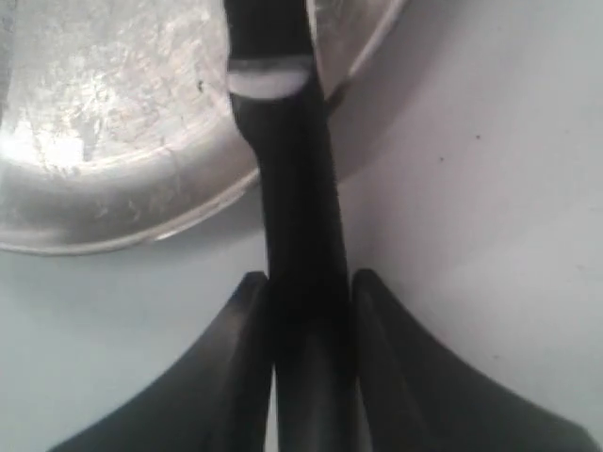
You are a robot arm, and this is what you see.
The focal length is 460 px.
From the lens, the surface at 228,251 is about 15.0 cm away.
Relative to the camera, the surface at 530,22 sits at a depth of 12.2 cm.
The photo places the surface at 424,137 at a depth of 13.1 cm.
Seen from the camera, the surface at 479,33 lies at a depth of 12.5 cm.
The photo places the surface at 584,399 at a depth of 12.2 cm.
